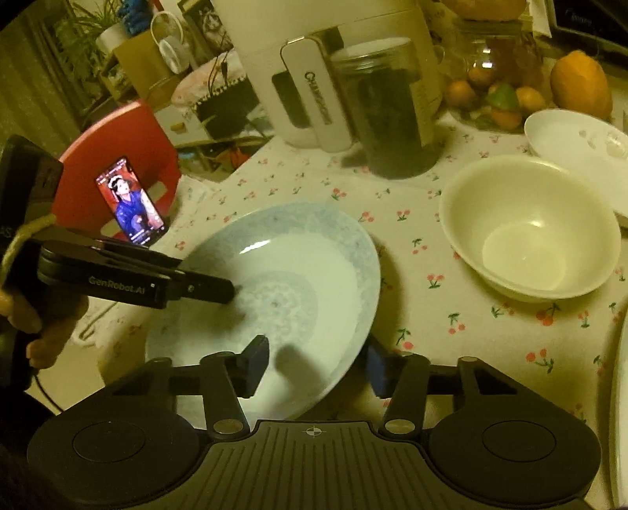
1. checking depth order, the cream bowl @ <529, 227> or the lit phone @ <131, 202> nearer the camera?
the cream bowl
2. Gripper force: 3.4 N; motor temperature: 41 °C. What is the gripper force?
The gripper force is 3.4 N.
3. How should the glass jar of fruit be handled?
Grip gently and keep it upright.
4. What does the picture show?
A black gripper holds a plate over a table with a cherry-patterned cloth, with bowls, jars and fruit around it.
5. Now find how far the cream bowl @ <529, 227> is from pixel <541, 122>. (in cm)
roughly 14.7 centimetres
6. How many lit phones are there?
One.
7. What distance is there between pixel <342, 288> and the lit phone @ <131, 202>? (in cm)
roughly 42.0 centimetres
